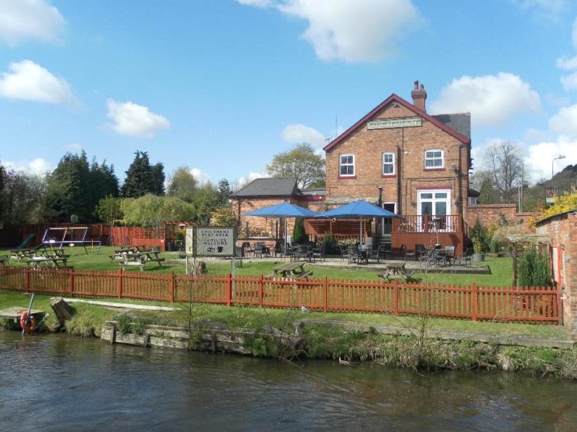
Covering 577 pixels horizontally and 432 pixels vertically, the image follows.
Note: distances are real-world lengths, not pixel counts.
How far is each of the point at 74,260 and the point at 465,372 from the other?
19.3 m

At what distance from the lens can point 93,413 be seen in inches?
287

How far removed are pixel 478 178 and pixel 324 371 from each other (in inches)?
2282

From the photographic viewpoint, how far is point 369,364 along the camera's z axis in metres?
9.67

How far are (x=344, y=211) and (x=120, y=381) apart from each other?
12874mm

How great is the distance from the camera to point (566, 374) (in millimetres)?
8756

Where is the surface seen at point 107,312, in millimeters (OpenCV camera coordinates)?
(-4663, 2491, 12487)

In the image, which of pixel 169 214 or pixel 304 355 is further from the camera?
pixel 169 214

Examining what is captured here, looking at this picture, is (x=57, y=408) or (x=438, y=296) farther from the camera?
(x=438, y=296)

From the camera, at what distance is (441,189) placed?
27.3 meters

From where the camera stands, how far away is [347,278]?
51.0 feet

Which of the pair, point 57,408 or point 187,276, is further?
point 187,276

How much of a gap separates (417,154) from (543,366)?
20.0 m

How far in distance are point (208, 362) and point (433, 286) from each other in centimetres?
510

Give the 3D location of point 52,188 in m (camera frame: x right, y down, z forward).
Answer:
(-22.10, -2.59, 45.23)

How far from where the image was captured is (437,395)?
8164 millimetres

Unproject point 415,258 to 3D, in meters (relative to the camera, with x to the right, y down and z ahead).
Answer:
(5.36, 1.78, 20.68)

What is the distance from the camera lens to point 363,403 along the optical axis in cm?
780

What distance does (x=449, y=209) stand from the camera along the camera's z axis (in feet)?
88.7

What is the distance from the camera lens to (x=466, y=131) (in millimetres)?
28994

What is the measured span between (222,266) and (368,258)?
578cm

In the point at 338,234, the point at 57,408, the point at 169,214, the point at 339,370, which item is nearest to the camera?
the point at 57,408

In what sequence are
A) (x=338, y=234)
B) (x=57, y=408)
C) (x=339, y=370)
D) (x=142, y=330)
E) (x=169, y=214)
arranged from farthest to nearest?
(x=169, y=214), (x=338, y=234), (x=142, y=330), (x=339, y=370), (x=57, y=408)
